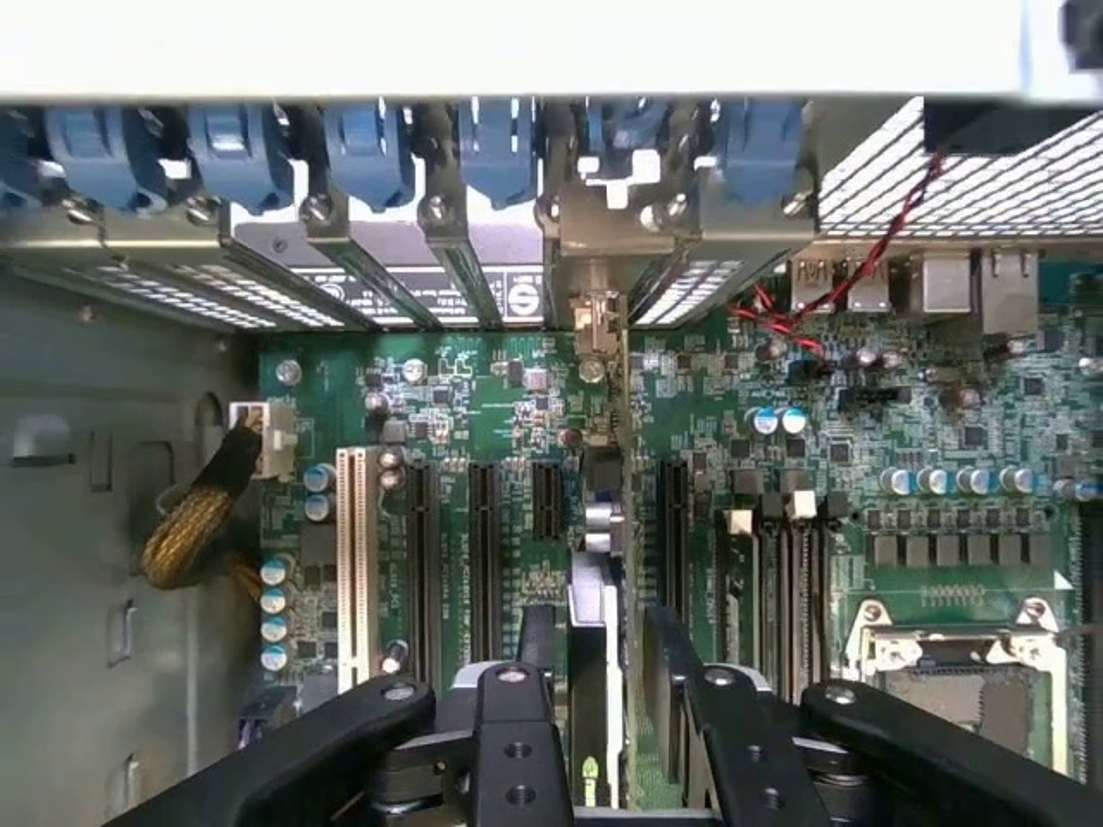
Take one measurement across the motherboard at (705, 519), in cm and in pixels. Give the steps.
Actual span ≈ 27.3 cm
Opposite edges: (264, 519), (1078, 519)
Span in the image = 1078 - 264 = 814 px
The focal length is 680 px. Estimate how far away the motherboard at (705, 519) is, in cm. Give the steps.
Depth = focal length * actual span / span in the image = 680 * 27.3 / 814 = 22.8 cm
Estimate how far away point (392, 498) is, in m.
0.223
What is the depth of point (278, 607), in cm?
21.6
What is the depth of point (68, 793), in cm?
14.5
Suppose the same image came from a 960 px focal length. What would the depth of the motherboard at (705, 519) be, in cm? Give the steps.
Depth = focal length * actual span / span in the image = 960 * 27.3 / 814 = 32.2 cm
